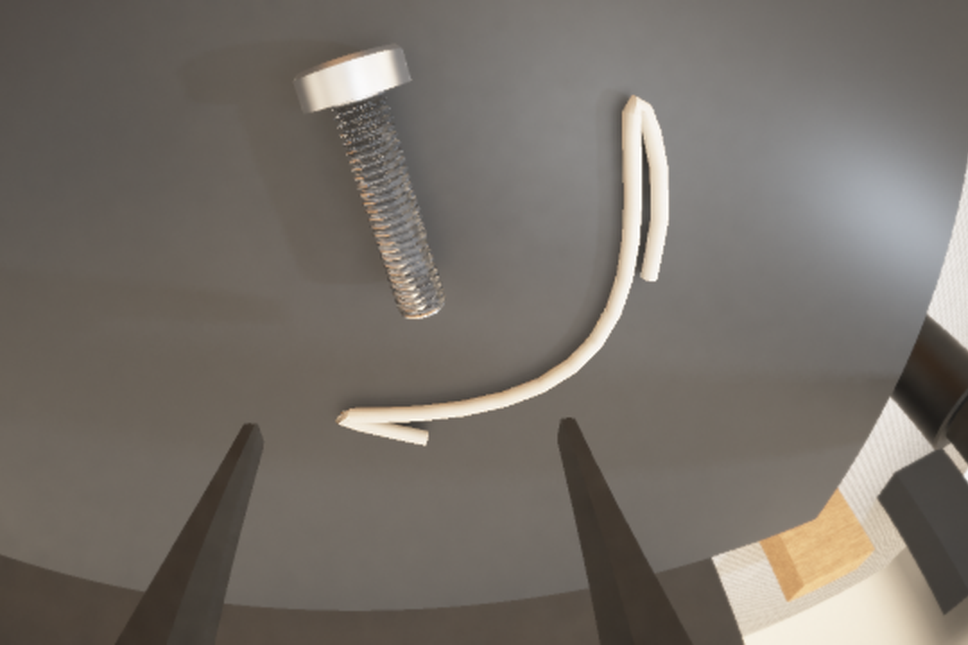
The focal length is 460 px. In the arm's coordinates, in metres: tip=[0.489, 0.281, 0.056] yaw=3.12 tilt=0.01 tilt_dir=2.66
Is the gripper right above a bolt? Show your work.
Bolt: at (379, 167)
Spot straight below the gripper: (411, 332)
Offset right in the picture ~ -0.004 m
Offset up in the picture ~ 0.067 m
Picture right, in the arm's axes = (cos(yaw), sin(yaw)) = (cos(3.12), sin(3.12)) = (-1.000, 0.022)
Picture up, in the arm's axes = (-sin(yaw), cos(yaw)) = (-0.022, -1.000)
Move = offset right * picture right + offset up * picture up = -0.004 * (-1.000, 0.022) + 0.067 * (-0.022, -1.000) = (0.003, -0.067) m
Target = tip + move = (0.489, 0.281) + (0.003, -0.067) = (0.492, 0.214) m
Distance to move = sqrt(0.003**2 + (-0.067)**2) = 0.067 m
Lined up (within 0.02 m)? 0.067 >= 0.02, so no
